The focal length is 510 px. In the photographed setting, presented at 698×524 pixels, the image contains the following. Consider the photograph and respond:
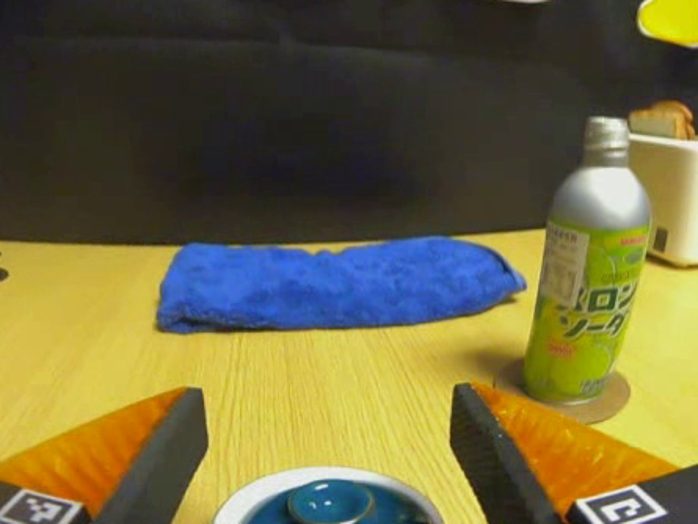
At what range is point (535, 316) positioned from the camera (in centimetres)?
30.0

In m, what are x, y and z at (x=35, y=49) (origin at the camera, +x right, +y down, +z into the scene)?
(-0.336, -0.241, 0.412)

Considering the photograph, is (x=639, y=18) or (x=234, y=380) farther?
(x=639, y=18)

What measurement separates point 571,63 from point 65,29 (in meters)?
0.600

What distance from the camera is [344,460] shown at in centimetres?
26.1

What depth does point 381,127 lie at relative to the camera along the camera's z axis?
545mm

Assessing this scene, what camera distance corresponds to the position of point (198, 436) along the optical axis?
0.142 m

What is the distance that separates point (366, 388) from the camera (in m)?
0.335

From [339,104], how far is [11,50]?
37.7 centimetres

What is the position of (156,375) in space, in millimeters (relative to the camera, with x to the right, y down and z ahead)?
(-135, 97, 335)

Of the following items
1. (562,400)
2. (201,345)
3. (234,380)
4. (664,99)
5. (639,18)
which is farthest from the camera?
(664,99)

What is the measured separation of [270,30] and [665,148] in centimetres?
48.8

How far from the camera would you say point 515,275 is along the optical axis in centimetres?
46.6

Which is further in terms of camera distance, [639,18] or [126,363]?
[639,18]

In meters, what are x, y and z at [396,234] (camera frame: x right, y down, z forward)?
(0.059, -0.038, 0.625)

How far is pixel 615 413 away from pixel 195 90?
1.651 ft

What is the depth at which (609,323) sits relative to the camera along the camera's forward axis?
27.0cm

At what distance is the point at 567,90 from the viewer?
559 millimetres

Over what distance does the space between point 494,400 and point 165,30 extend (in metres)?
0.487

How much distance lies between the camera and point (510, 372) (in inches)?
13.73

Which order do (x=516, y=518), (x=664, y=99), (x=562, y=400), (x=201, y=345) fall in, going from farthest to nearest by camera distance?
(x=664, y=99) → (x=201, y=345) → (x=562, y=400) → (x=516, y=518)

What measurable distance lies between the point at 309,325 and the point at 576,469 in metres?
0.329

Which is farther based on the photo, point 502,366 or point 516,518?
point 502,366
